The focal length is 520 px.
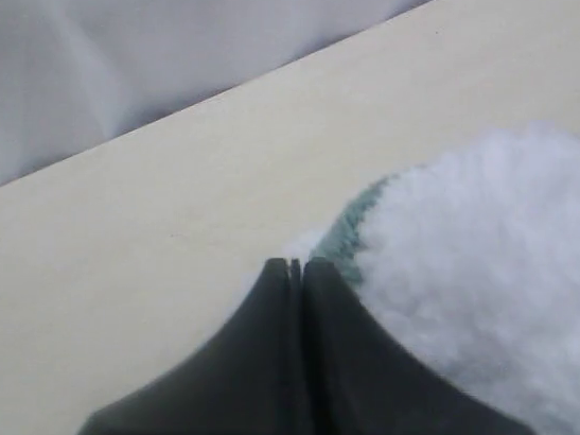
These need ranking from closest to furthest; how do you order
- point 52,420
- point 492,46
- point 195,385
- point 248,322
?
point 195,385, point 248,322, point 52,420, point 492,46

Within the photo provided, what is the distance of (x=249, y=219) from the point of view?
363 millimetres

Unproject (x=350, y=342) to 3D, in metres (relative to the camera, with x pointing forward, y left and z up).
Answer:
(0.081, -0.009, -0.019)

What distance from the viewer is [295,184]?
385 mm

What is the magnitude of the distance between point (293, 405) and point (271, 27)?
0.480 meters

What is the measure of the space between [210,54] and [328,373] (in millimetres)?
445

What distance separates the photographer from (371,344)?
0.081 meters

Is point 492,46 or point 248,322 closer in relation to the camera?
point 248,322

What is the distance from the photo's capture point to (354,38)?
1.814 feet

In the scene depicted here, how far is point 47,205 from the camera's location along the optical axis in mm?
401

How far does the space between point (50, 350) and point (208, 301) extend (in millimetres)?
89

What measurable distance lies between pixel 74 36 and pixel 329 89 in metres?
0.218

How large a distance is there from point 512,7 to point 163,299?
1.618ft

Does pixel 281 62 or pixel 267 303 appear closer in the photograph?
pixel 267 303

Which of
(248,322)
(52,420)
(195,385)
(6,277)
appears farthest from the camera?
(6,277)

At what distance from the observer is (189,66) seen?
469 mm

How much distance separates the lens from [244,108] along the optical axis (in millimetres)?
473

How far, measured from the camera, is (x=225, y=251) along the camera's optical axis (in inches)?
13.51

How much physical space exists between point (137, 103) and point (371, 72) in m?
0.219

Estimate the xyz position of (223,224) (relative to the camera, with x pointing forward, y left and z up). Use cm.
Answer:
(36.3, 4.6, -0.5)

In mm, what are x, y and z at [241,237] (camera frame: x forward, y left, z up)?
(351, 33, -13)

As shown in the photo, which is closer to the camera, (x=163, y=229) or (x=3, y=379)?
(x=3, y=379)

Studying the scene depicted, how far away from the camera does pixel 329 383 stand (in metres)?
0.069
